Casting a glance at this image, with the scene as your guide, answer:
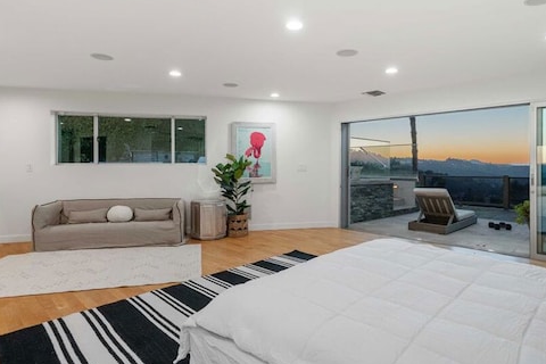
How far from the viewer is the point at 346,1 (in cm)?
221

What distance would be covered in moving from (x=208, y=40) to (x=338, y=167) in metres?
3.75

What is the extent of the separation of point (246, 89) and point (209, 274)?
9.35 feet

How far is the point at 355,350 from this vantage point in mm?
1121

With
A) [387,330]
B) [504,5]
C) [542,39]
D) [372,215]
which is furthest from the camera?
[372,215]

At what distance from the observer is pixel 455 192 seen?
26.9 feet

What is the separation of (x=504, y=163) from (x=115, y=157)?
8.05 meters

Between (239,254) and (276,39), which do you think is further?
(239,254)

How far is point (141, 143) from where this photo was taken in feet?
18.5

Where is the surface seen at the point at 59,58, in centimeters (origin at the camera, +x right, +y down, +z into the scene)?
(-239, -140, 361)

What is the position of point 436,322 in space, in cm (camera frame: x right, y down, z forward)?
(65, 56, 124)

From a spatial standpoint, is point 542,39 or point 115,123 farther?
point 115,123

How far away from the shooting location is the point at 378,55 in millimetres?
3295

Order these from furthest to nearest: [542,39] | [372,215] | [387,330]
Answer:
[372,215]
[542,39]
[387,330]

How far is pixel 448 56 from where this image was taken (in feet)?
10.8

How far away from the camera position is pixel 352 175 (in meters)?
6.49

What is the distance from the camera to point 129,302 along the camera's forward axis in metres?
2.92

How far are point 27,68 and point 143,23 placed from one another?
2.36 meters

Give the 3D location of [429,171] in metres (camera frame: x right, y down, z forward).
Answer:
(4.12, -0.29, 7.99)

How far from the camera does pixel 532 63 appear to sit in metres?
3.44

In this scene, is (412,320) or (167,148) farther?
(167,148)

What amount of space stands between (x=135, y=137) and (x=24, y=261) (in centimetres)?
240

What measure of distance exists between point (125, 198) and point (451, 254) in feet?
16.4
